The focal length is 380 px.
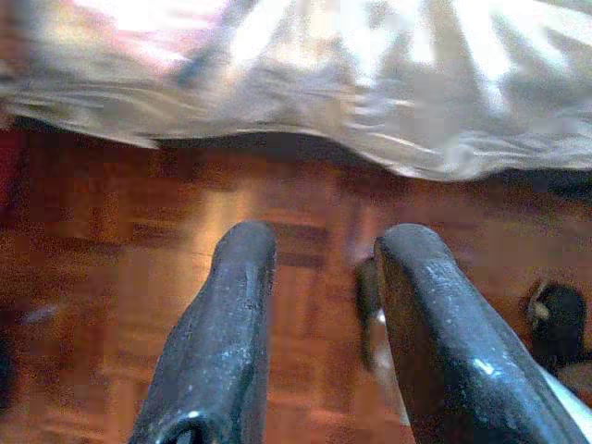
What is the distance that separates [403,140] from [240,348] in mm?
328

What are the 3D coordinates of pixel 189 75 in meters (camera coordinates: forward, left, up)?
(0.282, 0.081, 0.110)

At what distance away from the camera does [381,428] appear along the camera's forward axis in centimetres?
69.9

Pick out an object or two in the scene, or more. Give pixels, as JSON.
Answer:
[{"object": "wooden floor", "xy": [110, 304]}]

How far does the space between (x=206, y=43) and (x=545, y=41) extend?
0.778 feet

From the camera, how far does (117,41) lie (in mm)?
263

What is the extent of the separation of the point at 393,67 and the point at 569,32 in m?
0.12

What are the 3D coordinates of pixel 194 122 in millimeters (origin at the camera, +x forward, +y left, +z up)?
(369, 101, 97)

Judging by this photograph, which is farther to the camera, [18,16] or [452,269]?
[18,16]

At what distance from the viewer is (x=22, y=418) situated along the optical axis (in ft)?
2.73

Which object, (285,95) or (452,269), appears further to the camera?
(285,95)

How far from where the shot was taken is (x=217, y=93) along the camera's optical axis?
1.000 feet

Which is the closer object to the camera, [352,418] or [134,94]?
[134,94]

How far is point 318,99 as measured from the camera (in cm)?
31.0

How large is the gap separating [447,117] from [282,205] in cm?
41.1

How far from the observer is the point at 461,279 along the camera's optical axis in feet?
0.23

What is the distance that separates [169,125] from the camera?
1.273ft

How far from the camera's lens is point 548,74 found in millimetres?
272
